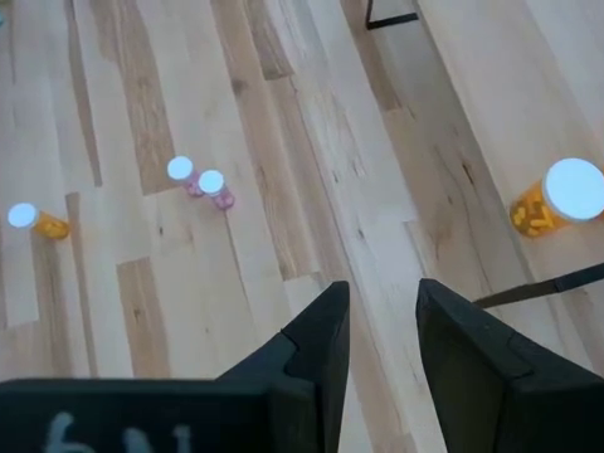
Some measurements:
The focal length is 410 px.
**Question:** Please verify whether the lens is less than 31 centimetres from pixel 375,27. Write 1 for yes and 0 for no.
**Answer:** 0

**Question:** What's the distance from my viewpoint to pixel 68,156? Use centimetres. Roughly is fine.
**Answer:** 53 centimetres

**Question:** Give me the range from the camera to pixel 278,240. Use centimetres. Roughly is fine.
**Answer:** 48 centimetres

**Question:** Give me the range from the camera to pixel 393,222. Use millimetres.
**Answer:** 482 millimetres

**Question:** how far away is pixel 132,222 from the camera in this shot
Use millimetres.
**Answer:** 498 millimetres

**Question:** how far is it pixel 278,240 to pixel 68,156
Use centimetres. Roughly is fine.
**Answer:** 28 centimetres

